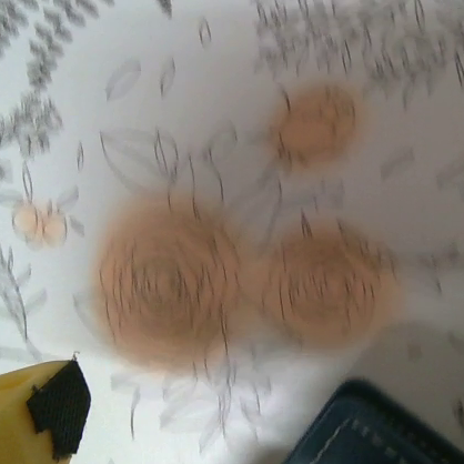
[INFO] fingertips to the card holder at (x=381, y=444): 0.023 m.
